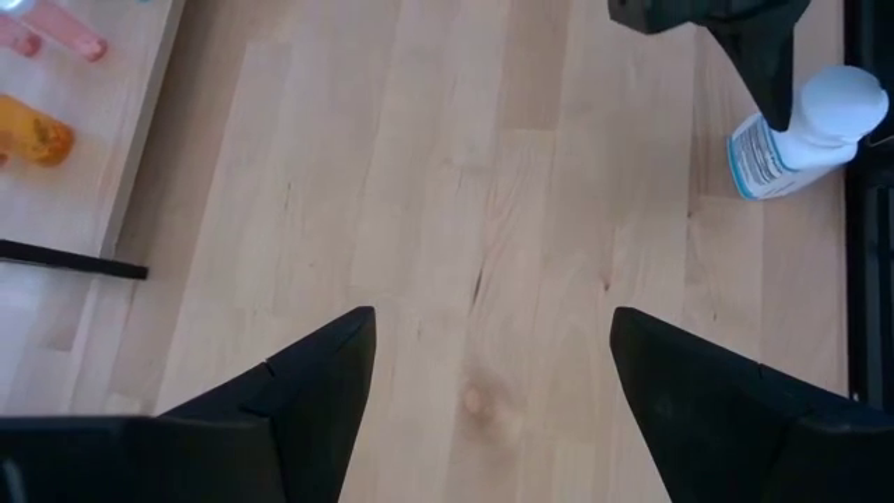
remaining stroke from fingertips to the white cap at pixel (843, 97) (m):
0.143
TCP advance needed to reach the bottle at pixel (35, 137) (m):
0.255
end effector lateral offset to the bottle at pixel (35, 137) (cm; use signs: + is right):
-32.9
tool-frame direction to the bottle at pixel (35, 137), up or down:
up
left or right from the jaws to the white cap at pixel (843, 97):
right
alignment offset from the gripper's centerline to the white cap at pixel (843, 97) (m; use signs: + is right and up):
0.186, 0.054
